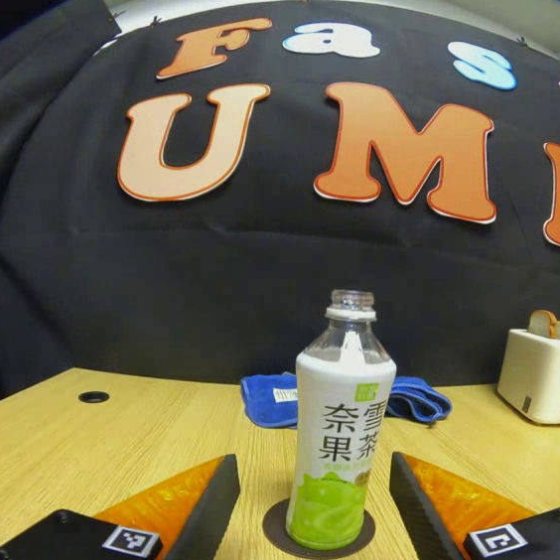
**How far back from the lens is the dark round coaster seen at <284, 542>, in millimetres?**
204mm

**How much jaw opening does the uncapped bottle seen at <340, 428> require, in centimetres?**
5.1cm

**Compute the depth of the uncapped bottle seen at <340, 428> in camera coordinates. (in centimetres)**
17.4cm

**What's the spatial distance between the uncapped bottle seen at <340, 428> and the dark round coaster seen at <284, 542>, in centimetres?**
14.5cm

